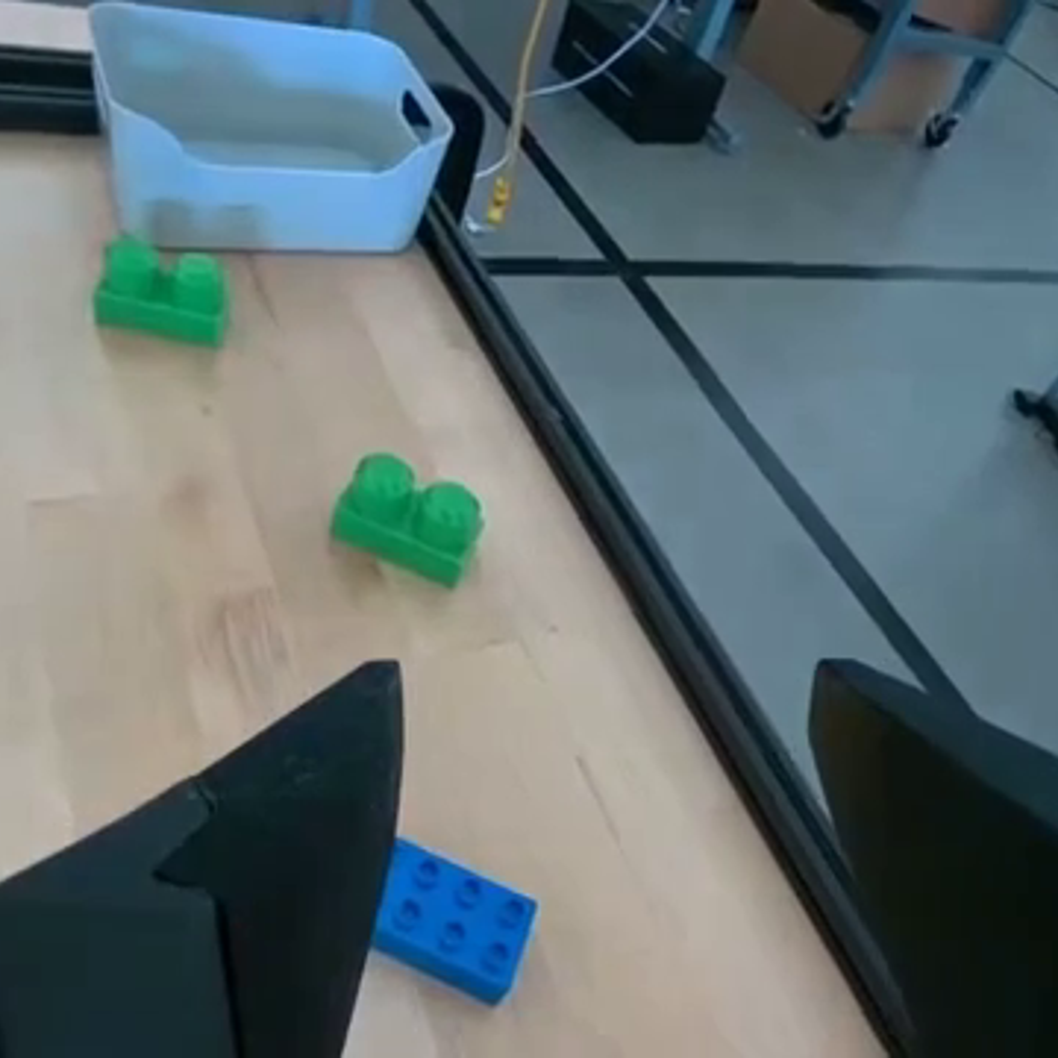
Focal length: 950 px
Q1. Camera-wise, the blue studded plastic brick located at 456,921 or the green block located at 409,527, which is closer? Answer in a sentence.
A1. The blue studded plastic brick is nearer the lens.

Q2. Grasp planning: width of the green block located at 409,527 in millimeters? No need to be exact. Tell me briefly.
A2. About 34 millimetres, judging by the image.

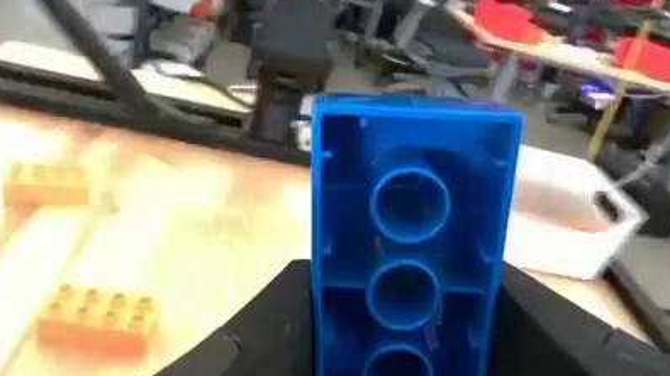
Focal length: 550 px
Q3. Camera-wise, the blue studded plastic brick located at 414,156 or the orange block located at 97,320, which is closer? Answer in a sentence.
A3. The blue studded plastic brick is nearer the lens.

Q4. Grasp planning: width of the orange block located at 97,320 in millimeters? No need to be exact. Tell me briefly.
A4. About 36 millimetres, judging by the image.

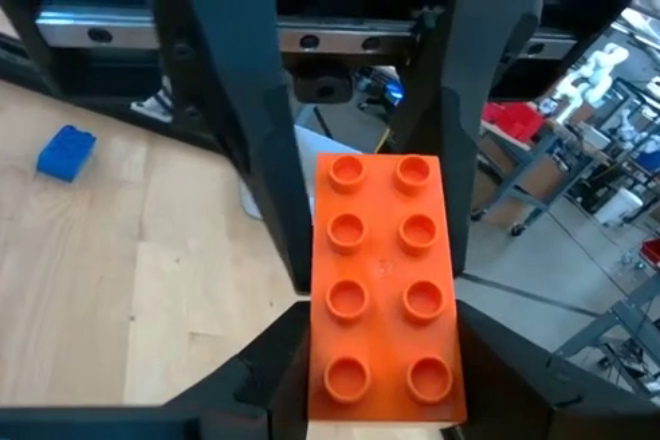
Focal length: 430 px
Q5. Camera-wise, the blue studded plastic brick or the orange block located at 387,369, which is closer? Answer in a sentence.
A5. The orange block is nearer the lens.

